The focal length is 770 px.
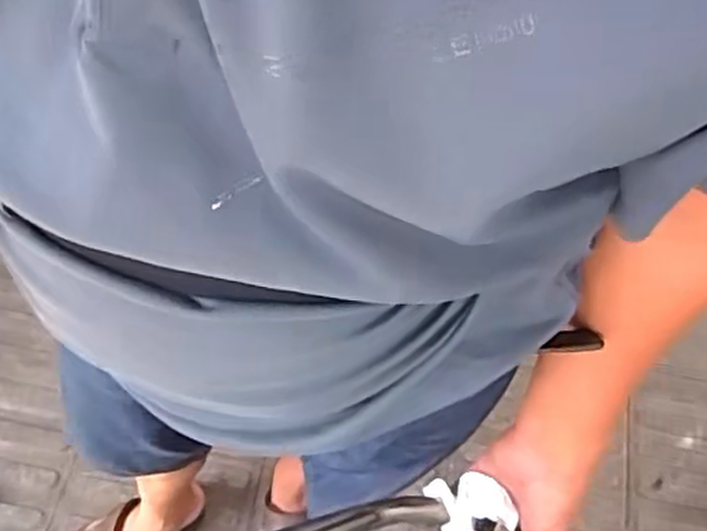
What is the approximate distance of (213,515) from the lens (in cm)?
121.7

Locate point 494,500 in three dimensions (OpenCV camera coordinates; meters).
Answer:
(0.110, 0.180, 0.610)

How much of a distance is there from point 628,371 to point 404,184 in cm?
29.8

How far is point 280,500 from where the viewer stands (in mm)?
1169

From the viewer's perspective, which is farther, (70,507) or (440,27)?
(70,507)

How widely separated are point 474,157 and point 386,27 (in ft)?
0.138

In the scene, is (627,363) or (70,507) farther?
(70,507)

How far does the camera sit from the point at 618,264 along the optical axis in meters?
0.406

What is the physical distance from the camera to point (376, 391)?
0.364 meters

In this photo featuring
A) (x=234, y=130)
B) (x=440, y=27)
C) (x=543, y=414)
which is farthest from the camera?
(x=543, y=414)

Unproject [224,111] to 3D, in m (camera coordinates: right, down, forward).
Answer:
(-0.037, -0.044, 0.219)

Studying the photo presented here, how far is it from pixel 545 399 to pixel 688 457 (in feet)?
3.023

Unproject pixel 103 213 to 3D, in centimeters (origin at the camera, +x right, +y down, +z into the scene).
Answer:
(-7.4, -1.6, 22.8)

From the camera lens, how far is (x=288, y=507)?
116.9cm

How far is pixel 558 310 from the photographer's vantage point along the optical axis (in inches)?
15.77

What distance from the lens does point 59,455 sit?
1.259m

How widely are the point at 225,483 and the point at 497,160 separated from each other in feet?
3.774

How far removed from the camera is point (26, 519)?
1.212 m

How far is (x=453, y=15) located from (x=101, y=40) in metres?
0.092

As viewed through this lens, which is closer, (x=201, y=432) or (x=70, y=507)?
(x=201, y=432)

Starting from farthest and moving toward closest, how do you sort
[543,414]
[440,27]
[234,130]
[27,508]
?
[27,508], [543,414], [234,130], [440,27]

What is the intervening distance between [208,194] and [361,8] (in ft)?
0.269

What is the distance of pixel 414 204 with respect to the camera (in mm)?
213
